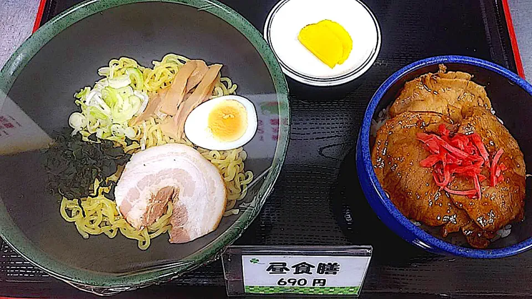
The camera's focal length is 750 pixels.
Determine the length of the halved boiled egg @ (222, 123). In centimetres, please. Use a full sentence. The true length of the halved boiled egg @ (222, 123), not its pixel size, is 5.5 cm.
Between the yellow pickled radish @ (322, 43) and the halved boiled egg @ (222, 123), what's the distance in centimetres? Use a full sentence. The halved boiled egg @ (222, 123) lies at a distance from the yellow pickled radish @ (322, 43) of about 12.1 cm.
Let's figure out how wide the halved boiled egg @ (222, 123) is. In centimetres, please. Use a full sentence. The true width of the halved boiled egg @ (222, 123) is 4.0 cm.
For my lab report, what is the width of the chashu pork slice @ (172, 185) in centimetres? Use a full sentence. A gripper closing on the chashu pork slice @ (172, 185) needs an opening of about 7.8 cm.
